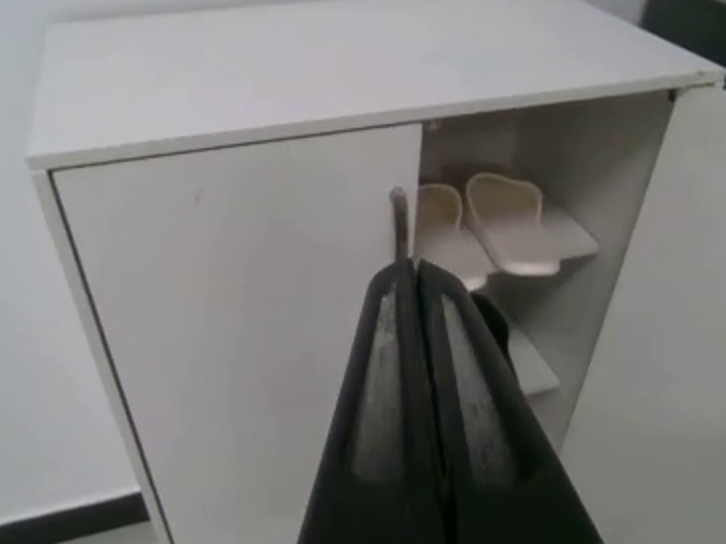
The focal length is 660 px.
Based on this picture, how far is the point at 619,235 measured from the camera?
0.66 m

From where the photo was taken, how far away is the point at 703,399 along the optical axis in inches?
26.36

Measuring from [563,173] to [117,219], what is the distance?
1.656 ft

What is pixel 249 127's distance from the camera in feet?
1.38

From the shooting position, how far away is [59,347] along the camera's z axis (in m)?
0.81

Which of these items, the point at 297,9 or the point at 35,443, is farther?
the point at 35,443

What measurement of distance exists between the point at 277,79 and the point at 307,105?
52mm

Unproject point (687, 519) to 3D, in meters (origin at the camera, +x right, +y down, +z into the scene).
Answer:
(0.382, 0.291, 0.759)

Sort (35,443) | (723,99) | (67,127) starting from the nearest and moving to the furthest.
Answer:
(67,127)
(723,99)
(35,443)

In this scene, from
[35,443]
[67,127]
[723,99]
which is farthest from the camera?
[35,443]

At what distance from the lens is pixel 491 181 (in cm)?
71.6

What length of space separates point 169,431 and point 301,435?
0.414 feet

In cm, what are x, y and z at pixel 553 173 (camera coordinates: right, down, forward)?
(21.9, -11.3, 76.7)

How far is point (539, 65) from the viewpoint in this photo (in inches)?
20.13

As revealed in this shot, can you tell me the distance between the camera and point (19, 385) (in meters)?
0.83

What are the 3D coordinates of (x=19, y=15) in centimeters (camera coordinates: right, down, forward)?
(-30.5, -22.8, 59.8)

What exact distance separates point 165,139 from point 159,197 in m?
0.04

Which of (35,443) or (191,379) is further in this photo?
(35,443)

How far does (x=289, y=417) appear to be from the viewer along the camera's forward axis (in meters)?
0.60

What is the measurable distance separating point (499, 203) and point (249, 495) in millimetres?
398

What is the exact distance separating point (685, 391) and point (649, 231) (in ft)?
0.62

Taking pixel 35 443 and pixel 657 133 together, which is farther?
pixel 35 443

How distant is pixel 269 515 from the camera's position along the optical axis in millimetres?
681
